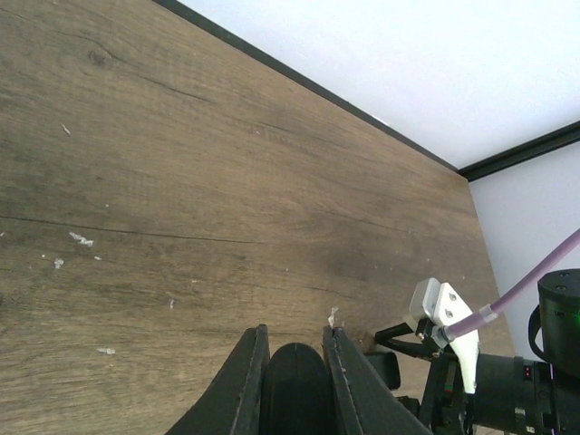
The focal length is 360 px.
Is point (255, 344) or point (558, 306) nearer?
point (255, 344)

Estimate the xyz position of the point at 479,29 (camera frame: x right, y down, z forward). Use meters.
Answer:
(0.236, -0.242, 0.445)

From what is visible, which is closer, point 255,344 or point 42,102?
point 255,344

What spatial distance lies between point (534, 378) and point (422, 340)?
93mm

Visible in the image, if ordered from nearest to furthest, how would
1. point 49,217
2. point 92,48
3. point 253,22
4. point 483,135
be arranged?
point 49,217, point 92,48, point 253,22, point 483,135

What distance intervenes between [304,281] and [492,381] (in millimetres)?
175

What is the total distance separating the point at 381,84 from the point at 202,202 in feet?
1.199

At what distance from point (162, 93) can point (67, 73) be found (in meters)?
0.071

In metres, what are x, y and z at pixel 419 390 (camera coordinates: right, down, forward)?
(0.149, 0.201, 0.419)

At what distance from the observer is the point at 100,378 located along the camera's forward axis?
0.680 feet

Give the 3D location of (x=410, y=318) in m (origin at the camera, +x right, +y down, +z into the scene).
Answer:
(0.095, 0.079, 0.285)

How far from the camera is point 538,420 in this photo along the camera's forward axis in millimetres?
255

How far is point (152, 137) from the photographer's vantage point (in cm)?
28.3

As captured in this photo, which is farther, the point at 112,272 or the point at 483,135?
the point at 483,135

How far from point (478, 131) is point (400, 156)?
0.703 ft

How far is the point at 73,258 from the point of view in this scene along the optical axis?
0.218 metres

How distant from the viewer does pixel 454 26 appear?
43.8cm

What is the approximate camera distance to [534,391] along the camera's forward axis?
0.862 feet

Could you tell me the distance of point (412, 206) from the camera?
55.9cm

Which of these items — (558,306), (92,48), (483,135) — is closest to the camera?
(558,306)

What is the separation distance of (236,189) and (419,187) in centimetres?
38.0

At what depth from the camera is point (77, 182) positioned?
0.766ft

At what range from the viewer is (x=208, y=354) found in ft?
0.844
